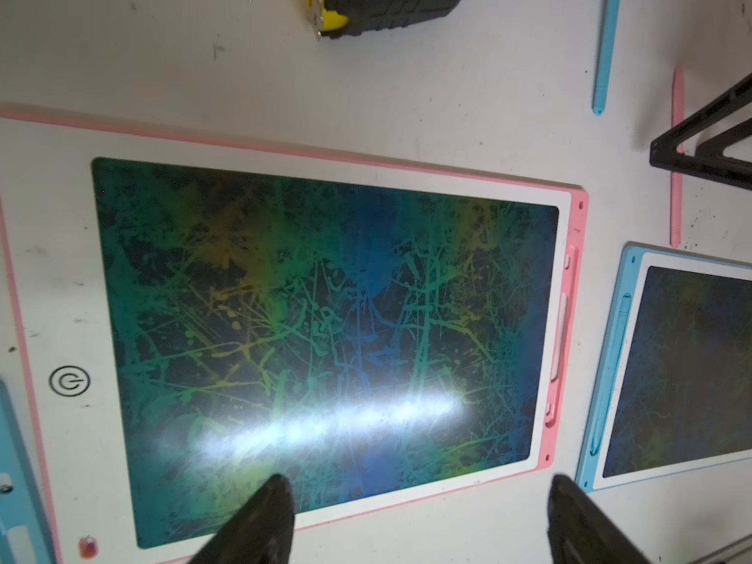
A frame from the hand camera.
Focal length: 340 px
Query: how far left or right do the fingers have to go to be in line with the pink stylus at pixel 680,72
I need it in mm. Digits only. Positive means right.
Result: 183
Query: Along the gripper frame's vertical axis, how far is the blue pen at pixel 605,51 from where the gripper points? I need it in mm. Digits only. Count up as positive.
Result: 123
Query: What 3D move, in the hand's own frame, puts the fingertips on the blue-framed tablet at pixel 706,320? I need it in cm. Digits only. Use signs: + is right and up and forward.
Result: (25.3, -6.1, 19.6)
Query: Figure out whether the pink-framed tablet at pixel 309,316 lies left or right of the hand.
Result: left
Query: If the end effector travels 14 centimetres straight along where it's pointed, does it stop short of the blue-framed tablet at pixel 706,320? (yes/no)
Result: yes
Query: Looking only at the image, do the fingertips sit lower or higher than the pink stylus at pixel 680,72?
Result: lower
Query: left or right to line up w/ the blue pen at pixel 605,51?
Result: right
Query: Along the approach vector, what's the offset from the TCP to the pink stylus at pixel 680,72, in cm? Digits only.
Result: 21.8
